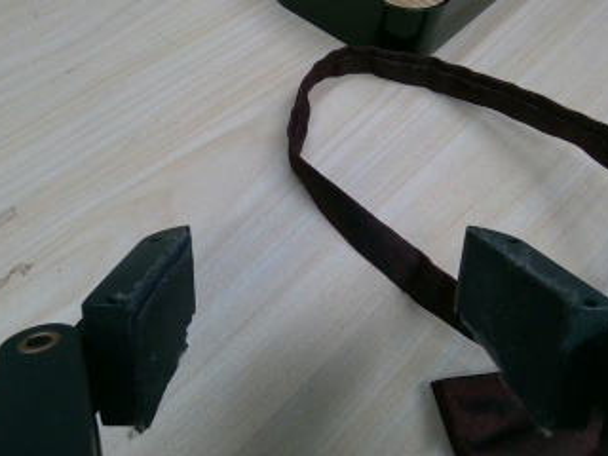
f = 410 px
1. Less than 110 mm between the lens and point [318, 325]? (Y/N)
N.
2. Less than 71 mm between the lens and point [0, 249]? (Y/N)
N.
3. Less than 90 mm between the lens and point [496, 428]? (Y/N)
N.
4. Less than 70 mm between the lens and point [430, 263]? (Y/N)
N.
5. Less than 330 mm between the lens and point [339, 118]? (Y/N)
Y.
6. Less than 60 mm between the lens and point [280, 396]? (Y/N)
N.
